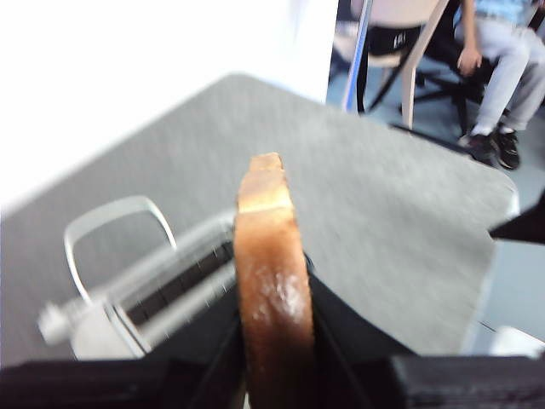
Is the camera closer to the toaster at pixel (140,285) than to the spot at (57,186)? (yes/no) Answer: yes
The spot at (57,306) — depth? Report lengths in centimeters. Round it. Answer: 58 cm
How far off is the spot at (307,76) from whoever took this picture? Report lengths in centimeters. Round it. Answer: 146 cm
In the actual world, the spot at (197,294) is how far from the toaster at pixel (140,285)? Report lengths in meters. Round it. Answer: 0.06 m
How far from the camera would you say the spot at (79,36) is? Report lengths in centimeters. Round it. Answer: 69 cm
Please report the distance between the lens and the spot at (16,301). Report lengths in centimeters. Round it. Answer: 59 cm
